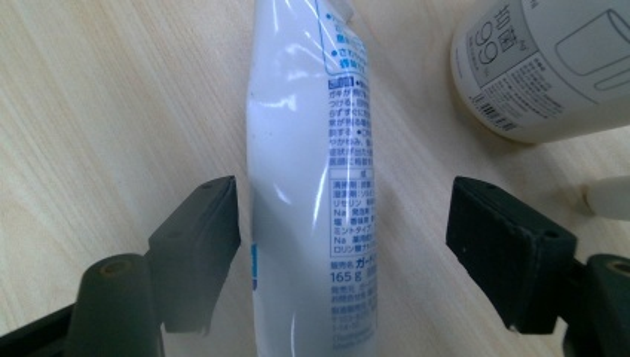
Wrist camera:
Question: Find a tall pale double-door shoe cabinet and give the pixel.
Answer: I don't see any tall pale double-door shoe cabinet in this image.

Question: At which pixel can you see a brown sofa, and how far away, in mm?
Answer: No brown sofa in view, so I can't say.

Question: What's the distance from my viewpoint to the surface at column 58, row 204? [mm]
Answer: Close to 123 mm.

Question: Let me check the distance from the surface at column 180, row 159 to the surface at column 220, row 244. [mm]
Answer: It's about 61 mm.

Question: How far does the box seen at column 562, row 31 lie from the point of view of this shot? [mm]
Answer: I can't find the box in this picture.

